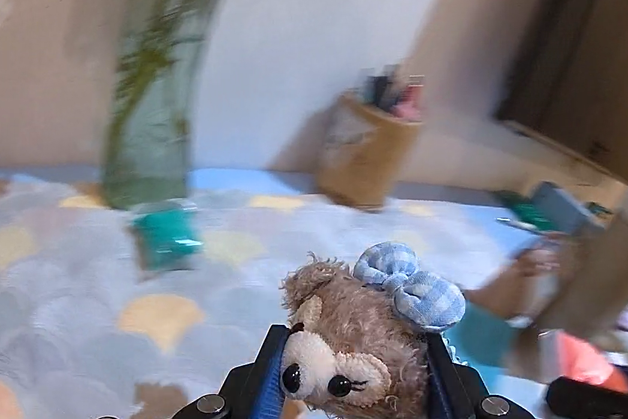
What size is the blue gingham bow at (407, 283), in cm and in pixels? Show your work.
Actual span ≈ 3.9 cm
Edges: (366, 250), (455, 323)
Apparent span = √((455 − 366)² + (323 − 250)²) = 115 px
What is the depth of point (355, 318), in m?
0.111
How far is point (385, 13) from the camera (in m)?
0.359
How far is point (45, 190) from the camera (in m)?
0.255
